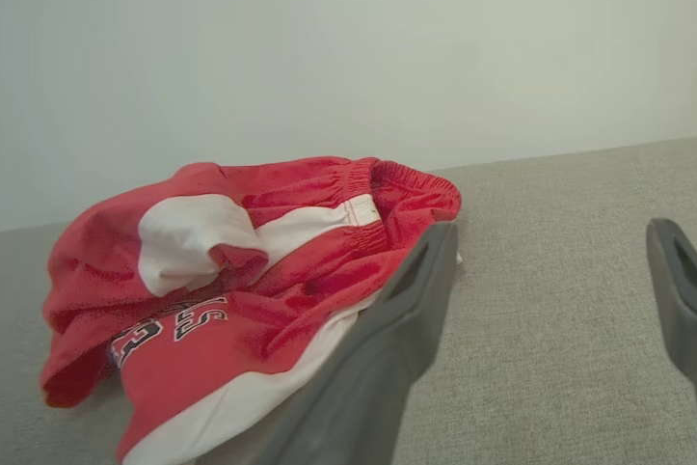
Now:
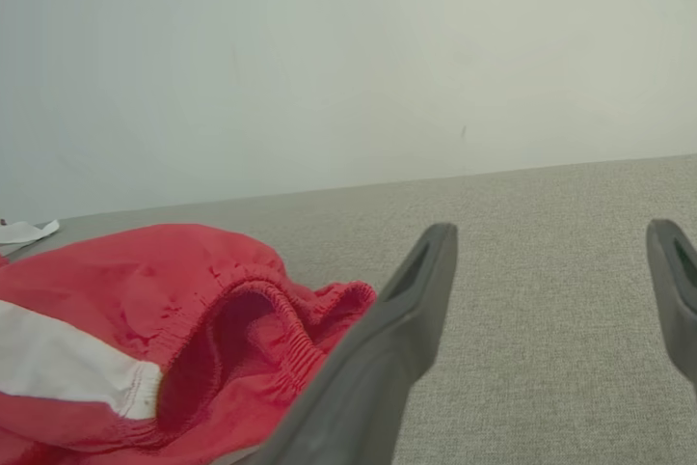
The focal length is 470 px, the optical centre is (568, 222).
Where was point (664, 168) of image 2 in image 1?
[580, 162]
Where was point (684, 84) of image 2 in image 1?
[604, 81]
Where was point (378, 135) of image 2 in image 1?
[298, 139]
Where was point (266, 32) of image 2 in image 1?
[172, 35]
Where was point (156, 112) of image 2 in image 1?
[56, 122]
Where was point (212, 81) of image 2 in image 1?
[115, 87]
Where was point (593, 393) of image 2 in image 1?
[491, 374]
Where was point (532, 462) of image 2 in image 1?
[428, 442]
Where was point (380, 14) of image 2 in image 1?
[293, 16]
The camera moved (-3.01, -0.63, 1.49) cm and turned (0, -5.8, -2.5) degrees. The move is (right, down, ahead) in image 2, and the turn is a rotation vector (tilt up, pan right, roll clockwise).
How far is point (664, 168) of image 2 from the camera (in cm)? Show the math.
In image 1: (580, 162)
Lens distortion: small
With the camera's turn undone = (580, 162) rotated by (0, 5.8, 2.5) degrees = (631, 163)
Parallax in x = 631 - 664 = -33 px
Pixels from centre = 631 - 568 = 63 px
Depth = (focal length * move right - pixels from centre * move ahead) / parallax = (470 * (-3.01) - 63 * 1.49) / (-33) = (-1414.7 - 93.87) / (-33) = -1508.57 / (-33) = 45.7 cm
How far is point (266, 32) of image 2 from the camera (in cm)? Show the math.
In image 1: (172, 35)
Lens distortion: too large to triangulate
Depth ≈ 57.2 cm
